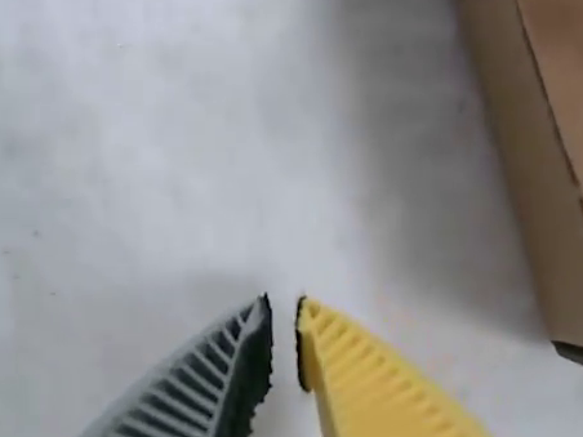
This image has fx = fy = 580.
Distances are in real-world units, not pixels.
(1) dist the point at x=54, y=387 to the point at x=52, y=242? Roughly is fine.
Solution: Going straight from the point at x=54, y=387 to the point at x=52, y=242 covers 4 cm.
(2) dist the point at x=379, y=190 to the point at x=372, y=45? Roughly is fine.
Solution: Going straight from the point at x=379, y=190 to the point at x=372, y=45 covers 4 cm.
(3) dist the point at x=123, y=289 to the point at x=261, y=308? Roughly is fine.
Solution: Going straight from the point at x=123, y=289 to the point at x=261, y=308 covers 6 cm.
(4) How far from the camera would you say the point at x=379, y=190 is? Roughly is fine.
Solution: The point at x=379, y=190 has a depth from the camera of 16 cm.
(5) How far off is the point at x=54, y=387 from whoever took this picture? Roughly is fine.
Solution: The camera sees the point at x=54, y=387 at a depth of 16 cm.
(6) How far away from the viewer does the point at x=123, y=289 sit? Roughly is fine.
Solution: Relative to the camera, the point at x=123, y=289 sits at a depth of 17 cm.
